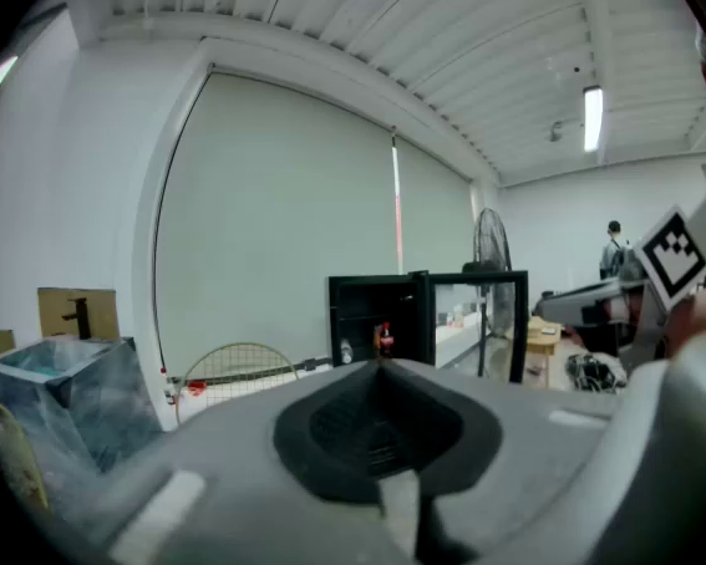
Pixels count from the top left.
Prompt: camera to the spot at pixel x=431, y=279 distance pls
[m]
Response: 0.67 m

Prompt: What's the distance from my viewpoint to the spot at pixel x=427, y=102? [m]
Response: 1.40 m

Prompt: For this image, is the camera closer to the spot at pixel x=267, y=368 or not, when compared with the spot at pixel x=367, y=224? (yes/no)
Response: Yes

Prompt: how far away is the spot at pixel x=460, y=252 from the camera in this shot
[m]
Response: 2.17 m

